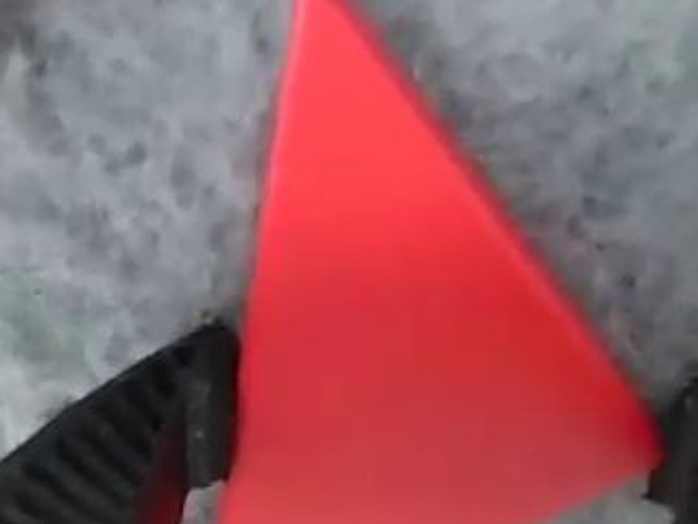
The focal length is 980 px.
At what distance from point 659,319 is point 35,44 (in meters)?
0.07

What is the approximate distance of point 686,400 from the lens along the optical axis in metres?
0.11

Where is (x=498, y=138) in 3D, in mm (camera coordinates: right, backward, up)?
(16, -103, 13)

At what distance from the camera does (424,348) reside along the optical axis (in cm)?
11.2

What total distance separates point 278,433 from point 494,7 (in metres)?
0.06

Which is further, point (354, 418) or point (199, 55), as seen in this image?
point (354, 418)

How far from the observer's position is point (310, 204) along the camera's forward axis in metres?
0.10

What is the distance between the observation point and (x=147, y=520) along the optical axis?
97mm

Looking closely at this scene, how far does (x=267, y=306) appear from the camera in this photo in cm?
11.1

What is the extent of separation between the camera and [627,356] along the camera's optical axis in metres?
0.12

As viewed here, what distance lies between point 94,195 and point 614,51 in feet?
0.18

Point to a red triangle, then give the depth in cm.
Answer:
(398, 337), 11.2 cm

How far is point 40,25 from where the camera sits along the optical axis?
0.316 ft

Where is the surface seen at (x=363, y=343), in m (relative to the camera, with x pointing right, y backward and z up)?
(0.002, -0.112, -0.009)

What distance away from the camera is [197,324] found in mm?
115

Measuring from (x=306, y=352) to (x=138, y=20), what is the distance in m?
0.04
